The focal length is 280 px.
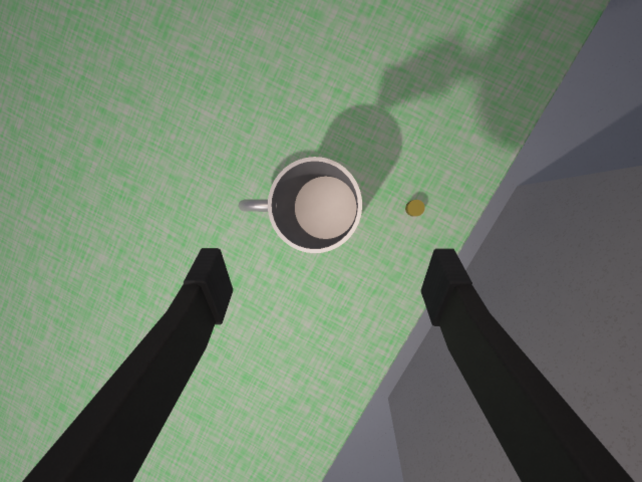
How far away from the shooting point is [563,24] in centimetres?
25.2

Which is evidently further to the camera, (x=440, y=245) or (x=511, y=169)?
(x=511, y=169)

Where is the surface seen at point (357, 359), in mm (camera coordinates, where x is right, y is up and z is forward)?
(40, -130, 305)

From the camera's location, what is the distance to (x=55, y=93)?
314mm

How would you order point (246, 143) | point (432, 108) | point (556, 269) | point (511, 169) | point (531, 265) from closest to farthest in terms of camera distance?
point (432, 108), point (246, 143), point (556, 269), point (531, 265), point (511, 169)

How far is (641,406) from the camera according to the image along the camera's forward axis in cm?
37.6

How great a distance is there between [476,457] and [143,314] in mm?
694

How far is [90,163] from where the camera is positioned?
1.042ft

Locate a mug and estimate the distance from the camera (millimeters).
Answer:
(312,205), 290 millimeters

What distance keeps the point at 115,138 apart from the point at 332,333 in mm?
325

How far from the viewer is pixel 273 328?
31.2 centimetres

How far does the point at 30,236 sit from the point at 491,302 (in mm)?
969

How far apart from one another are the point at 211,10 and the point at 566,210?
0.85 m

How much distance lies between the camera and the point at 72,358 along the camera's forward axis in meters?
0.35

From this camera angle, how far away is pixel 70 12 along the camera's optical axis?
0.994ft

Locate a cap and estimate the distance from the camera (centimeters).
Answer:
[414, 208], 27.0 centimeters

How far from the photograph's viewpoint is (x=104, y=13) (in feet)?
0.98

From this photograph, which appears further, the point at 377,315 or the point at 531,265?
the point at 531,265

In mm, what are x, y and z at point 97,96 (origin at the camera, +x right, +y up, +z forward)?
(-248, 160, 309)
